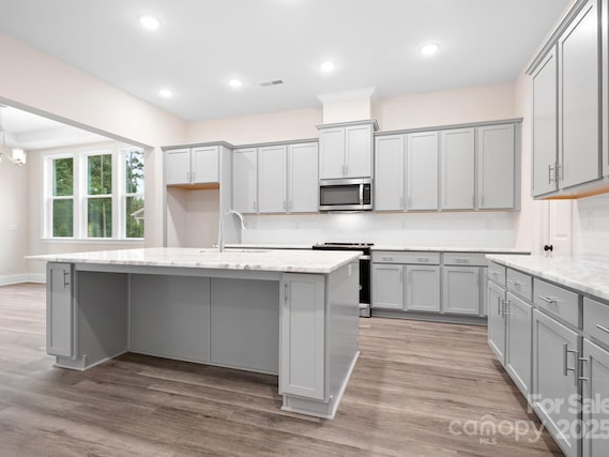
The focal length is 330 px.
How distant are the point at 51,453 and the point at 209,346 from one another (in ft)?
3.84

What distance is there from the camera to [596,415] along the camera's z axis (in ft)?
4.19

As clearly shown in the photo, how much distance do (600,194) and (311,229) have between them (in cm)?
343

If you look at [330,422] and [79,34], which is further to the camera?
[79,34]

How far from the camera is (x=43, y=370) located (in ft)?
8.29

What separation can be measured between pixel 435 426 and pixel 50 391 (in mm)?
2468

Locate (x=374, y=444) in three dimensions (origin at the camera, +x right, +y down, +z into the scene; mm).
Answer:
(354, 1106, 1721)

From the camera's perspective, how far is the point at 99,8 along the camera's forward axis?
2.91 meters

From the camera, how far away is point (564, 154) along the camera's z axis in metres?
2.25

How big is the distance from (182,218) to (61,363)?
11.0ft

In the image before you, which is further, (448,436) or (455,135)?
(455,135)

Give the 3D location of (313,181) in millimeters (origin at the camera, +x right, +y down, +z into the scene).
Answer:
(121, -689, 4892)

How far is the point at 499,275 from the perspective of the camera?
2.55 meters

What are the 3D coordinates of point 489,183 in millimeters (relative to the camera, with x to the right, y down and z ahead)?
(2279, -555, 4187)

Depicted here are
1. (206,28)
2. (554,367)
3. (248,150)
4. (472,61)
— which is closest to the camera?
(554,367)

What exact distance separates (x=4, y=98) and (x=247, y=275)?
3.22 metres

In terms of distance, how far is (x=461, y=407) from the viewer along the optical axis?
210 centimetres

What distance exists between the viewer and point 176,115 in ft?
18.4

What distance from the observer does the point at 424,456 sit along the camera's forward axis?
1631 millimetres

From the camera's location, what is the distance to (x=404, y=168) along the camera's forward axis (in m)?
4.48

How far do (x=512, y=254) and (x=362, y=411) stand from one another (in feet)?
8.94

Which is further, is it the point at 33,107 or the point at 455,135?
the point at 455,135

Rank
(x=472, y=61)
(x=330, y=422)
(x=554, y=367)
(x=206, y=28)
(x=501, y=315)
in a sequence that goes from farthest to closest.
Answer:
(x=472, y=61)
(x=206, y=28)
(x=501, y=315)
(x=330, y=422)
(x=554, y=367)
